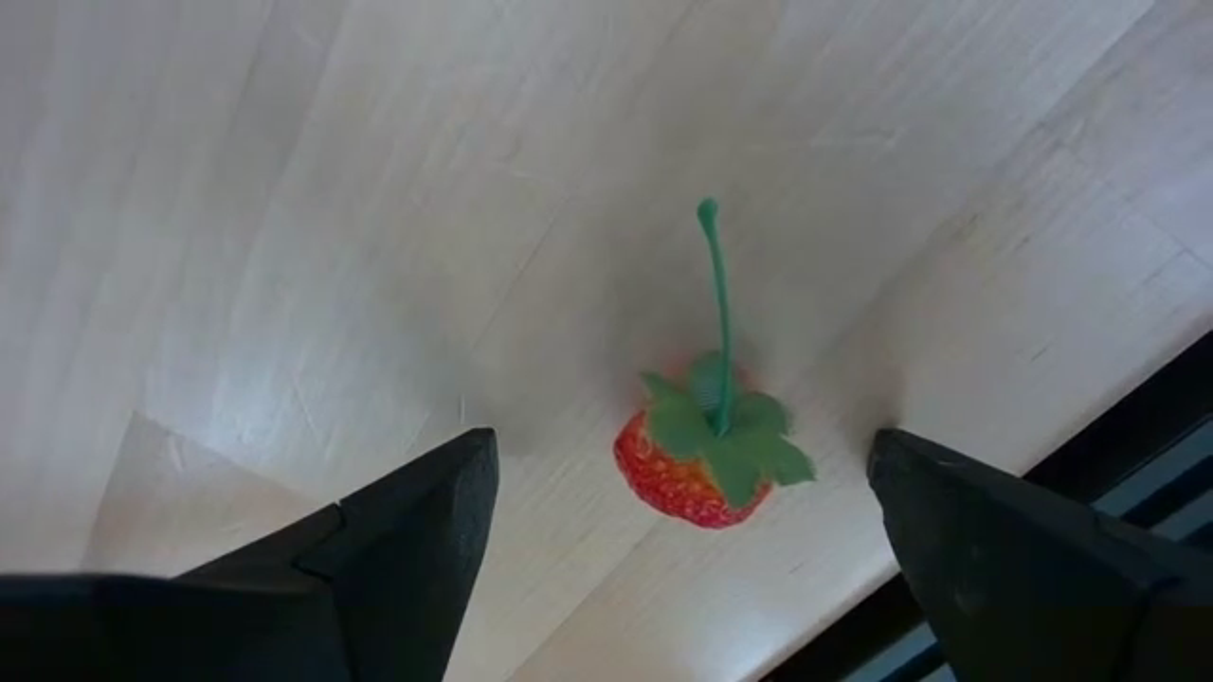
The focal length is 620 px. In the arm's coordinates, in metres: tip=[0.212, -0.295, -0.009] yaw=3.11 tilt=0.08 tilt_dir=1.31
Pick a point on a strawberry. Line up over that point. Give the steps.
Strawberry: pixel (706, 455)
Going straight down, the gripper lands at: (668, 454)
Gap right in the picture ~ 0.005 m
Gap up in the picture ~ 0.009 m
Picture right, in the arm's axes = (cos(yaw), sin(yaw)) = (cos(3.11), sin(3.11)) = (-1.000, 0.032)
Picture up, in the arm's axes = (-sin(yaw), cos(yaw)) = (-0.032, -1.000)
Move = gap right * picture right + gap up * picture up = 0.005 * (-1.000, 0.032) + 0.009 * (-0.032, -1.000) = (-0.005, -0.009) m
New position = tip + move = (0.212, -0.295) + (-0.005, -0.009) = (0.207, -0.304) m
Distance to move = sqrt((-0.005)**2 + (-0.009)**2) = 0.010 m
Already lined up (within 0.02 m)? 0.010 < 0.02, so yes
